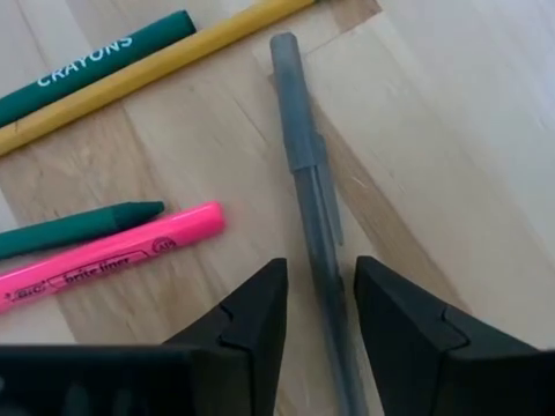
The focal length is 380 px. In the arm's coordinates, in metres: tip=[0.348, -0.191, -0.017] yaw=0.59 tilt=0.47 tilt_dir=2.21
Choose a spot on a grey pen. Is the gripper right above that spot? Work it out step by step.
Grey pen: pixel (304, 173)
Where the gripper would land: (324, 277)
Error right in the picture ~ -0.006 m
Error up in the picture ~ 0.027 m
Picture right, in the arm's axes = (cos(yaw), sin(yaw)) = (cos(0.59), sin(0.59)) = (0.831, 0.556)
Picture up, in the arm's axes = (-sin(yaw), cos(yaw)) = (-0.556, 0.831)
Move = error right * picture right + error up * picture up = -0.006 * (0.831, 0.556) + 0.027 * (-0.556, 0.831) = (-0.020, 0.019) m
New position = tip + move = (0.348, -0.191) + (-0.020, 0.019) = (0.328, -0.172) m
Distance to move = sqrt((-0.020)**2 + 0.019**2) = 0.028 m
Lined up (within 0.02 m)? 0.028 >= 0.02, so no
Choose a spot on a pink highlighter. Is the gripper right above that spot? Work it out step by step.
Pink highlighter: pixel (91, 272)
Where the gripper would land: (324, 277)
Error right in the picture ~ -0.060 m
Error up in the picture ~ 0.003 m
Picture right, in the arm's axes = (cos(yaw), sin(yaw)) = (cos(0.59), sin(0.59)) = (0.831, 0.556)
Picture up, in the arm's axes = (-sin(yaw), cos(yaw)) = (-0.556, 0.831)
Move = error right * picture right + error up * picture up = -0.060 * (0.831, 0.556) + 0.003 * (-0.556, 0.831) = (-0.052, -0.031) m
New position = tip + move = (0.348, -0.191) + (-0.052, -0.031) = (0.296, -0.222) m
Distance to move = sqrt((-0.052)**2 + (-0.031)**2) = 0.061 m
Lined up (within 0.02 m)? 0.061 >= 0.02, so no
